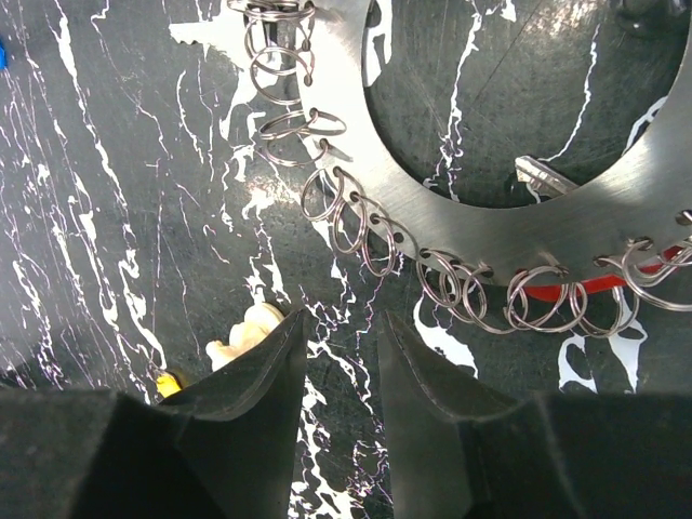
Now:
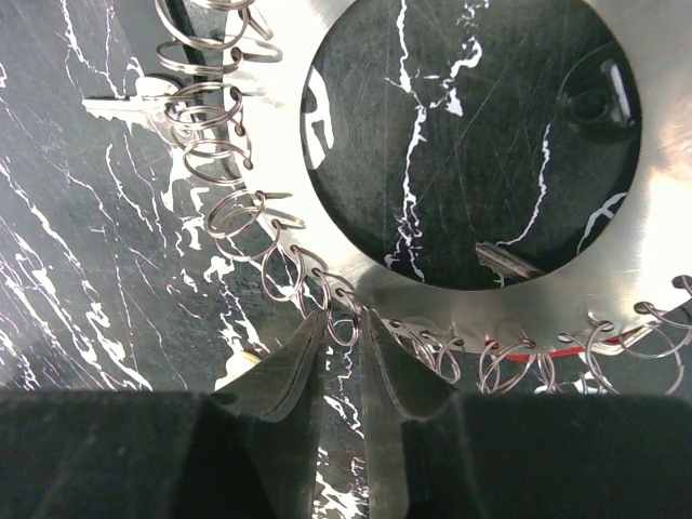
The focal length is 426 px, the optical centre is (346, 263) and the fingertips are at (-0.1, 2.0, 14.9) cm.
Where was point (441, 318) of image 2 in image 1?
[473, 244]
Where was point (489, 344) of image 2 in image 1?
[519, 273]
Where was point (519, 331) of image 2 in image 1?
[552, 255]
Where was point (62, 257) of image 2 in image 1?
[111, 198]
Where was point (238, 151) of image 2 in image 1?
[302, 63]
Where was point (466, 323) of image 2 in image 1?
[498, 249]
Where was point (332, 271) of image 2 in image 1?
[370, 195]
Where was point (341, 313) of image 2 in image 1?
[372, 251]
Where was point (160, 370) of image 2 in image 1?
[176, 329]
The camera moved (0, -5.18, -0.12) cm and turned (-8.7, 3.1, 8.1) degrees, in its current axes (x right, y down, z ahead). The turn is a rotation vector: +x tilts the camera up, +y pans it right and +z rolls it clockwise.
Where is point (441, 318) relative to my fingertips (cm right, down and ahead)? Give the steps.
Match in image 1: (473, 244)
Lens distortion: small
Without the rotation = (473, 244) rotated by (8.7, -3.1, -8.1) degrees = (442, 163)
Shift in y = 163 - 318 = -155 px
Pixels from centre = 163 - 263 = -100 px
Depth = (focal length × move down - pixels from centre × move ahead) / shift = (426 × (-5.18) - (-100) × (-0.12)) / (-155) = (-2206.68 - 12) / (-155) = -2218.68 / (-155) = 14.3 cm
Right of the camera = (x - centre x) × depth / focal length = (441 - 346) × 14.3 / 426 = 3.2 cm
Down from the camera = (y - centre y) × depth / focal length = (318 - 263) × 14.3 / 426 = 1.8 cm
Offset = (right, down, depth) - fingertips = (3.2, 1.8, 14.3) - (-0.1, 2.0, 14.9) = (3.3, -0.2, -0.6) cm
Between the fingers? maybe
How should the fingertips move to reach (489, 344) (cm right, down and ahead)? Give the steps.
Match in image 1: (519, 273)
Lens distortion: small
Without the rotation = (519, 273) rotated by (8.7, -3.1, -8.1) degrees = (490, 186)
Shift in y = 186 - 344 = -158 px
Pixels from centre = 186 - 263 = -77 px
Depth = (focal length × move down - pixels from centre × move ahead) / shift = (426 × (-5.18) - (-77) × (-0.12)) / (-158) = (-2206.68 - 9.24) / (-158) = -2215.92 / (-158) = 14.0 cm
Right of the camera = (x - centre x) × depth / focal length = (489 - 346) × 14.0 / 426 = 4.7 cm
Down from the camera = (y - centre y) × depth / focal length = (344 - 263) × 14.0 / 426 = 2.7 cm
Offset = (right, down, depth) - fingertips = (4.7, 2.7, 14.0) - (-0.1, 2.0, 14.9) = (4.8, 0.7, -0.9) cm
Between the fingers? maybe
